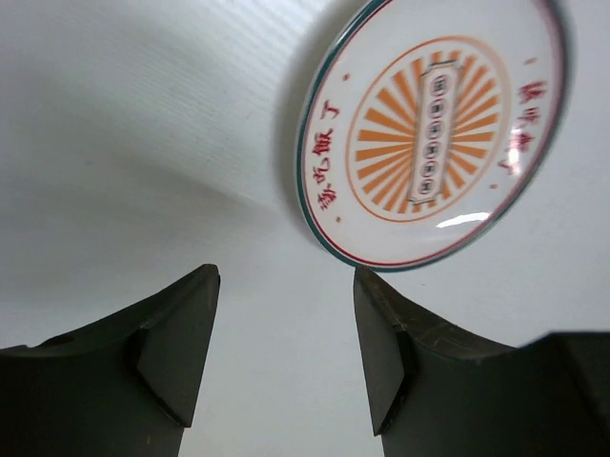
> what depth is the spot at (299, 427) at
356 millimeters
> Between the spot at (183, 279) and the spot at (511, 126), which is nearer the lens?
the spot at (183, 279)
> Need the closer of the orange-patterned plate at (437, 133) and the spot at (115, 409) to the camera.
the spot at (115, 409)
